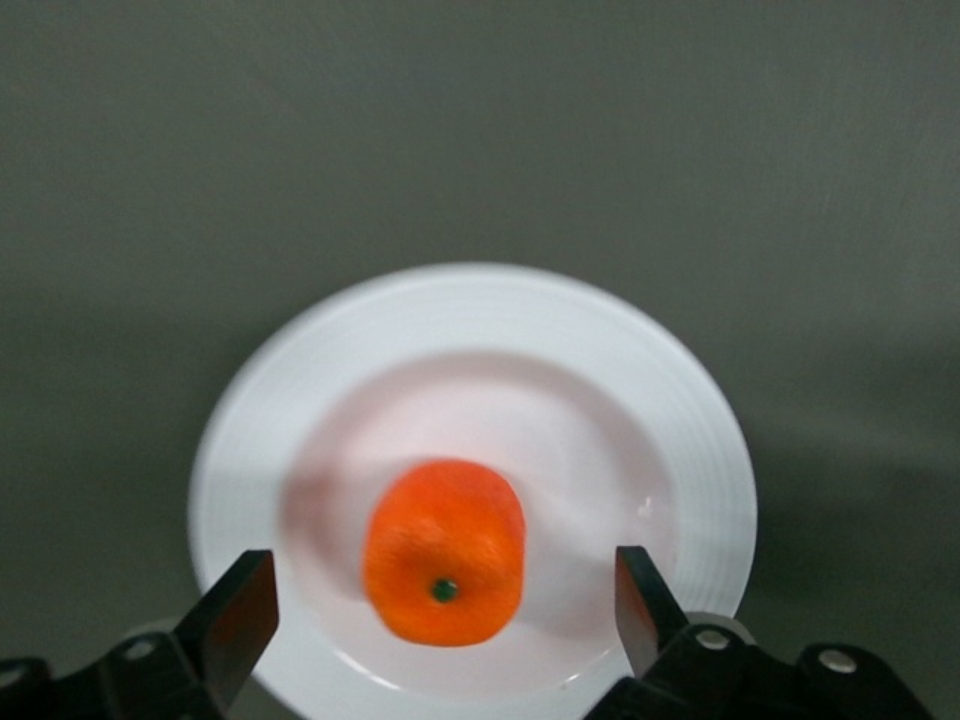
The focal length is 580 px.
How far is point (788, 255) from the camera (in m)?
0.240
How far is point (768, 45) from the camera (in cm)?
21.9
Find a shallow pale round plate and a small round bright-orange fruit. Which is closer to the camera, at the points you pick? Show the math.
Shallow pale round plate: at (681, 435), depth ≈ 23.6 cm
Small round bright-orange fruit: at (444, 552), depth ≈ 20.0 cm
Compare the depths: 20.0 < 23.6
Closer to the camera: small round bright-orange fruit
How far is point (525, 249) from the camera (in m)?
0.237
